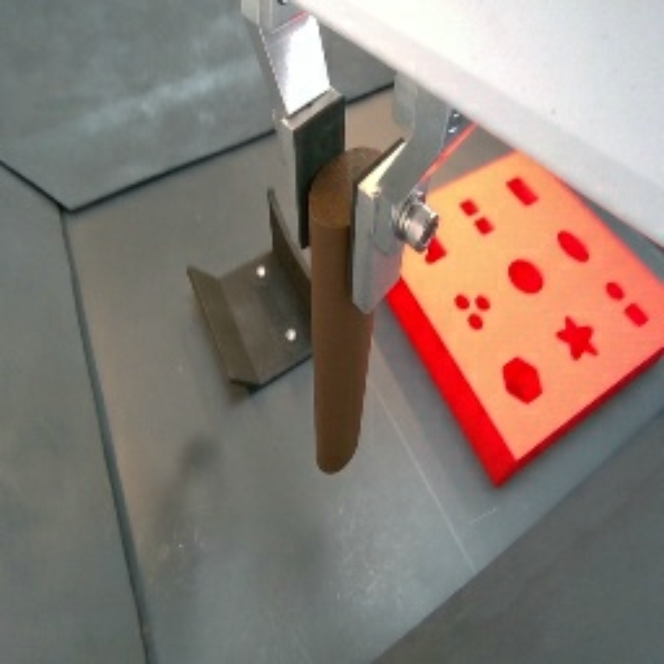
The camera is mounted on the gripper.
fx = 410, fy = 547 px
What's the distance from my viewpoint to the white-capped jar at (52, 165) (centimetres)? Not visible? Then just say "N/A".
N/A
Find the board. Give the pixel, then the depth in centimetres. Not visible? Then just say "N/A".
(533, 286), 40.5 centimeters
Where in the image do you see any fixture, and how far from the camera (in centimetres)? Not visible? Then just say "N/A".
(247, 312), 43.8 centimeters
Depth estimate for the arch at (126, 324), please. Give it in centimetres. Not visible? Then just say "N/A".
N/A
